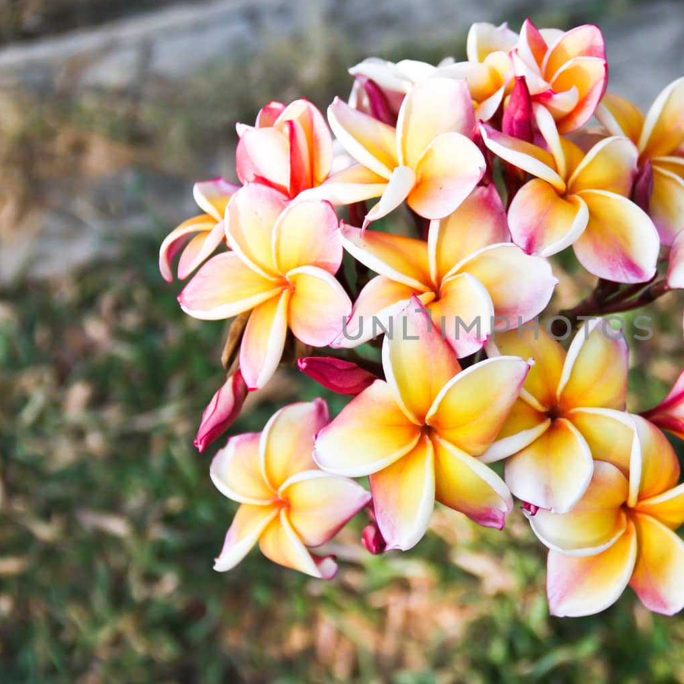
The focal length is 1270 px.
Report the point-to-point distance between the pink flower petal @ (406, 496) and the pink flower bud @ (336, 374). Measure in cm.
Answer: 5.1 cm
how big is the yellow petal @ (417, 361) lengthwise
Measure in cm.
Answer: 4.3 cm
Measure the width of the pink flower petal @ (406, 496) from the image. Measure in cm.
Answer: 2.3 cm
